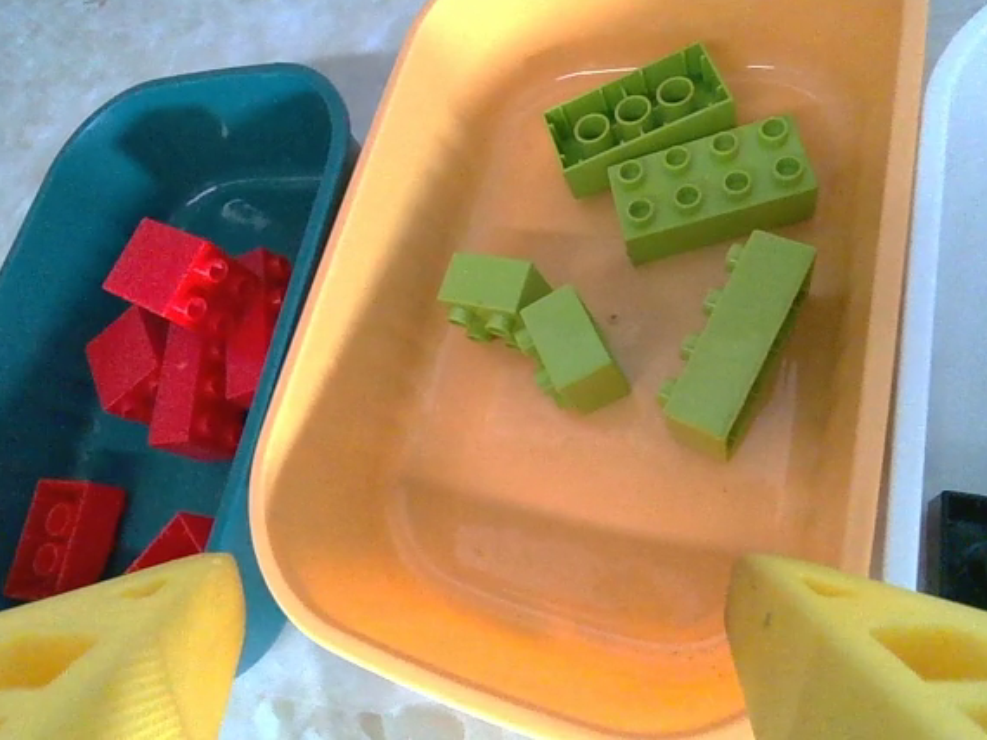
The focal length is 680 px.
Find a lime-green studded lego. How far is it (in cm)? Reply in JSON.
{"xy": [676, 99], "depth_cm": 25.1}
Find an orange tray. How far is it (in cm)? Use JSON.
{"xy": [509, 553], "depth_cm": 22.9}
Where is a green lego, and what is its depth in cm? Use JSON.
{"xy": [691, 194], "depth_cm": 22.9}
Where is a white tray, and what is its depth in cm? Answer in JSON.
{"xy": [963, 420], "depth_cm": 19.3}
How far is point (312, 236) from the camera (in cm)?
22.9
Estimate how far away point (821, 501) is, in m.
0.18
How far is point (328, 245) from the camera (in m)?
0.22
